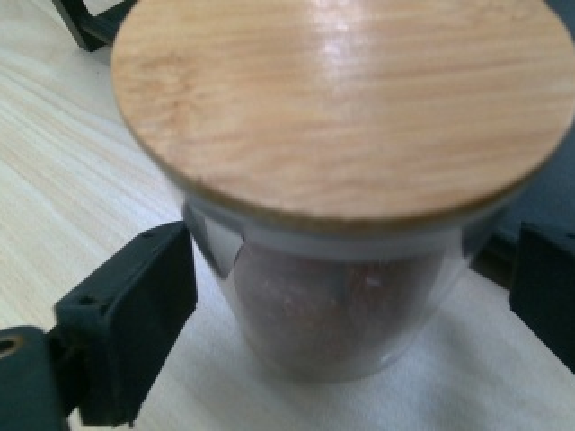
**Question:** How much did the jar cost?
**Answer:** The photo doesn't show what the jar cost, so I can't tell.

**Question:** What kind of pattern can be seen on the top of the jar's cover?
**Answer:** Light brown wood grain streaks

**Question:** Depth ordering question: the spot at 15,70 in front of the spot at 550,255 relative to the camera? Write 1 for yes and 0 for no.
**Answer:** 0

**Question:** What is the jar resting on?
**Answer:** The jar is standing on a pale tabletop-like surface with a wood grain look.

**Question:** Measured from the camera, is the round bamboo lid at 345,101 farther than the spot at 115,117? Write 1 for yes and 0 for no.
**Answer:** 0

